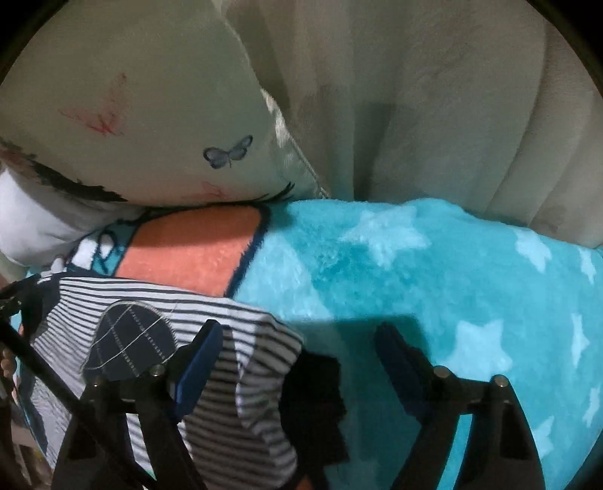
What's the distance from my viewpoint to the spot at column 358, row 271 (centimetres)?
13.9 cm, roughly.

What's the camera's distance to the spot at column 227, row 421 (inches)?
It's about 4.1 in away.

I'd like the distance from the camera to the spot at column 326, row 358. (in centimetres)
The depth is 12.0 cm.

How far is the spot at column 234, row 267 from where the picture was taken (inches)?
The depth is 6.0 in.

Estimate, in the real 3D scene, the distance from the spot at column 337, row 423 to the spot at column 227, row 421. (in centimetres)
I'd say 6.2 cm.

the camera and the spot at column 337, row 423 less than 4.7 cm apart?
no

